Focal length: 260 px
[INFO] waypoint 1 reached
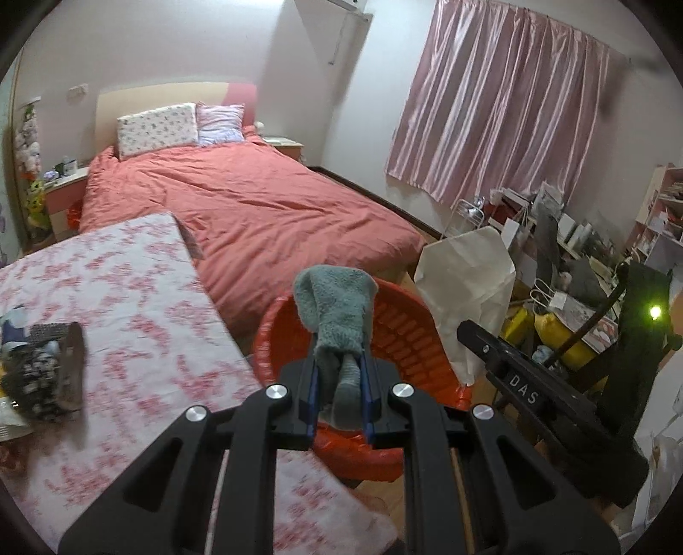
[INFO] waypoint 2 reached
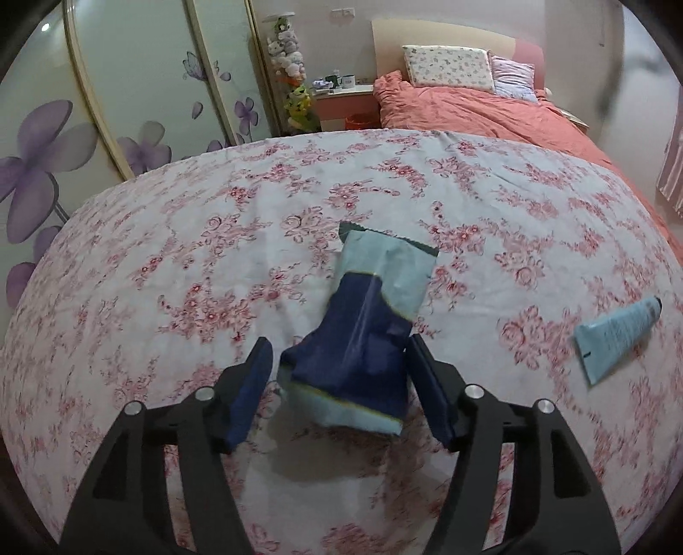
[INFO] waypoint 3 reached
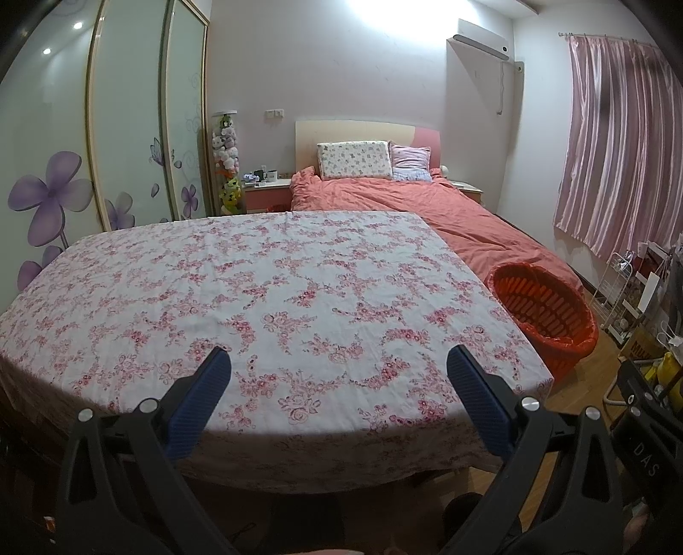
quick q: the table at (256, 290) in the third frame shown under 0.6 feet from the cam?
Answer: Nope.
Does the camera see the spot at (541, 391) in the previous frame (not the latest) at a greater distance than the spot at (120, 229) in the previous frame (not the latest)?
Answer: Nope.
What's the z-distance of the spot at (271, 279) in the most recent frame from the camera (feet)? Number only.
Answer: 1.3
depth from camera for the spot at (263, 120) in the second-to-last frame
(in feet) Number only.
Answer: 5.6
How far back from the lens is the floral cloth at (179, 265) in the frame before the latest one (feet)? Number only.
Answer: 0.6
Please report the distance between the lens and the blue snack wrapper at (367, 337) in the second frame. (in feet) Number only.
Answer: 0.3
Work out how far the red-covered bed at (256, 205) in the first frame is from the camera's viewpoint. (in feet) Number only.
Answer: 3.6
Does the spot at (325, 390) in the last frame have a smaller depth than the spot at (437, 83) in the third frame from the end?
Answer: Yep.
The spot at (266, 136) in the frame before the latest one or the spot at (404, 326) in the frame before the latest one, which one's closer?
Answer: spot at (404, 326) in the frame before the latest one
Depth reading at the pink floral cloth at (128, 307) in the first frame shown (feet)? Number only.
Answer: 0.8
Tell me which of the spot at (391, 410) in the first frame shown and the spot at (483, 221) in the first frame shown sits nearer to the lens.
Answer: spot at (391, 410) in the first frame shown
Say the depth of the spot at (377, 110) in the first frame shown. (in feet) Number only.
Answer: 7.9
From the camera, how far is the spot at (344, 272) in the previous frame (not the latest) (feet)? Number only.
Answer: 0.4
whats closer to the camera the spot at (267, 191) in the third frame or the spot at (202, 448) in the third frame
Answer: spot at (202, 448) in the third frame
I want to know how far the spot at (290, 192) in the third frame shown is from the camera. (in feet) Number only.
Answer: 7.1
